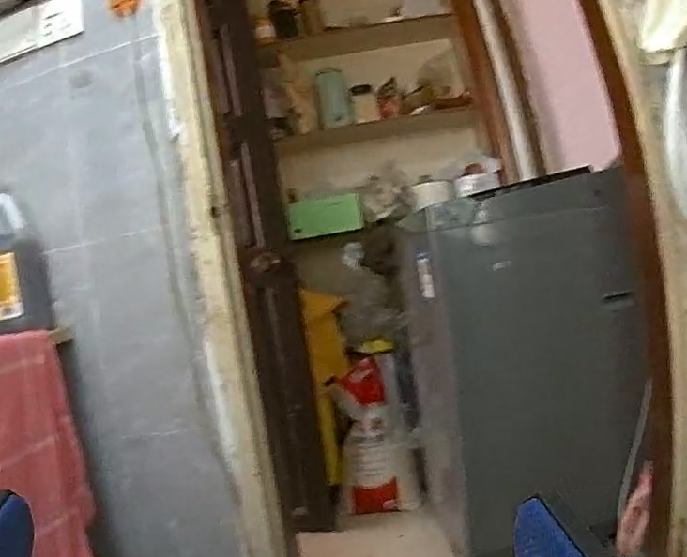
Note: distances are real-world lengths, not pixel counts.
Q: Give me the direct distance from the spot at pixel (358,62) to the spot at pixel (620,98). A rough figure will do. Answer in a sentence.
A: A straight line from the spot at pixel (358,62) to the spot at pixel (620,98) would be 5 feet long.
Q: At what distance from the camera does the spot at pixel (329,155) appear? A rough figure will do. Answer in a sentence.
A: The image puts the spot at pixel (329,155) at a depth of 7 feet.
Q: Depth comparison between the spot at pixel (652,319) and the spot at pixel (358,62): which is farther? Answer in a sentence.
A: Of the pair the spot at pixel (652,319) and the spot at pixel (358,62), the one farther out is the spot at pixel (358,62).
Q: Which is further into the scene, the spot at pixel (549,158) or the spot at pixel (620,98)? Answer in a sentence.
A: Depth comparison of the spot at pixel (549,158) and the spot at pixel (620,98): the farther is the spot at pixel (549,158).
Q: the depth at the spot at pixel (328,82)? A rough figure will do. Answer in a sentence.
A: The spot at pixel (328,82) has a depth from the camera of 7 feet.
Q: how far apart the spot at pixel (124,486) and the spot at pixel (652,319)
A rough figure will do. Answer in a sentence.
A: The estimated distance from the spot at pixel (652,319) to the spot at pixel (124,486) is 3 feet.
